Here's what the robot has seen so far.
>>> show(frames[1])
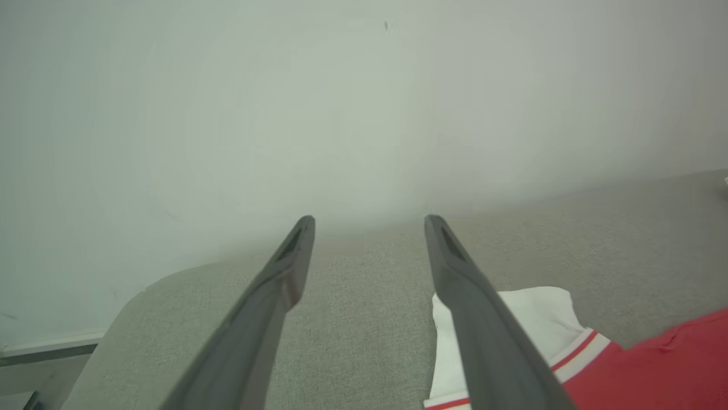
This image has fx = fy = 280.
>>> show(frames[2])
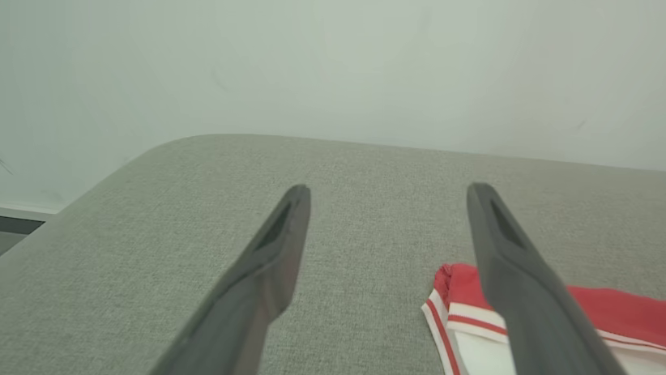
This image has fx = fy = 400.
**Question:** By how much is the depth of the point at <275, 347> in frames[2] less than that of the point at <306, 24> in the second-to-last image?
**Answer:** 0.137m

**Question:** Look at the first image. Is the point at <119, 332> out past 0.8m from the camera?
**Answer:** no

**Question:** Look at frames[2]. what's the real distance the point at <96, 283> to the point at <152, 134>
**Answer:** 0.498m

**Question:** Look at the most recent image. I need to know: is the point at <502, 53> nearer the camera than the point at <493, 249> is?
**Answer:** no

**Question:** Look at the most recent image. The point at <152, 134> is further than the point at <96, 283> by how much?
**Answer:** 0.447m

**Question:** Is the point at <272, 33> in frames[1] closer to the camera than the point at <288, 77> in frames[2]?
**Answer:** yes

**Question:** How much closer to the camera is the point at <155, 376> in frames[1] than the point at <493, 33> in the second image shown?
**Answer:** 0.288m

